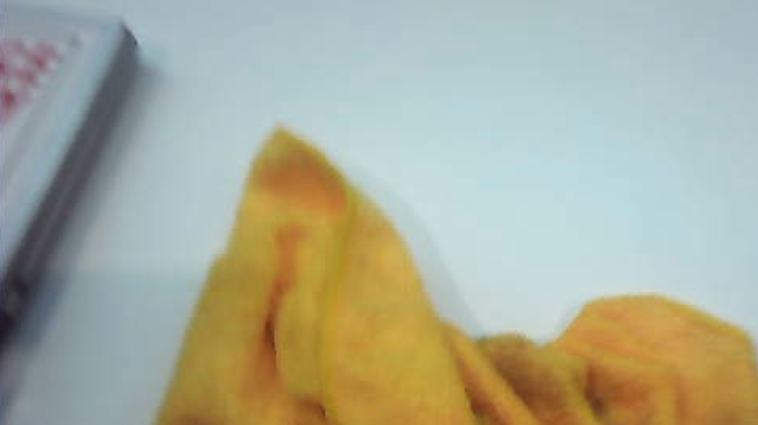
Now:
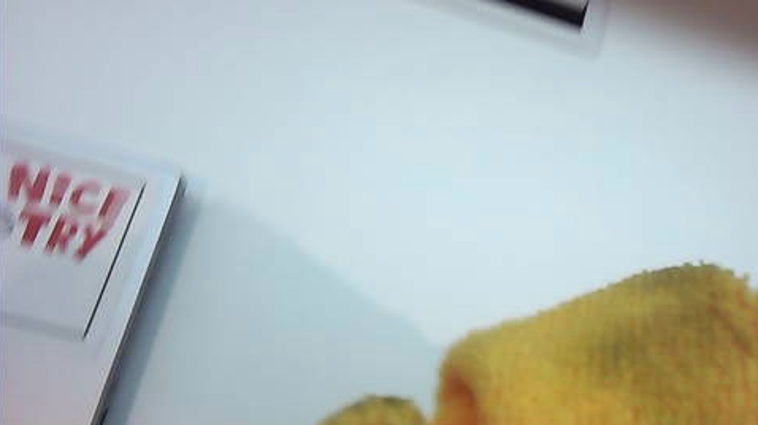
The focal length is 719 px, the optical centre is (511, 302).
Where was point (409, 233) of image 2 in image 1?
[426, 86]
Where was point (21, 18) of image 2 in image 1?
out of view
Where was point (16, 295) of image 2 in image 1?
out of view
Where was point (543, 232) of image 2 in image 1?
[614, 71]
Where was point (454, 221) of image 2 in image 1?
[487, 66]
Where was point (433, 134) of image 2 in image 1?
out of view
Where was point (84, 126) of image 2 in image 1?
[40, 0]
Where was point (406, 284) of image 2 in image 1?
[422, 149]
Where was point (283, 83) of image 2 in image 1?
out of view
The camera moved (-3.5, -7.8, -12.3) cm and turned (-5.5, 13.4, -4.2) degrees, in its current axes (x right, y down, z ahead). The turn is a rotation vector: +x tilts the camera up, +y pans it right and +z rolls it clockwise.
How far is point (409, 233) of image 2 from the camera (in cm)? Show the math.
Match in image 1: (426, 86)
Lens distortion: small
Corrected for the turn = (426, 86) rotated by (5.5, -13.4, 4.2) degrees = (262, -19)
Parallax in y = -19 − 233 = -252 px
Pixels from centre = -19 − 302 = -321 px
Depth = (focal length × move down − pixels from centre × move ahead) ÷ parallax = (719 × (-7.8) − (-321) × (-12.3)) ÷ (-252) = (-5608.2 − 3948.3) ÷ (-252) = -9556.5 ÷ (-252) = 37.9 cm
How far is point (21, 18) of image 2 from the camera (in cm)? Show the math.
Match in image 1: out of view, so can't triangulate
Depth ≈ 35.3 cm
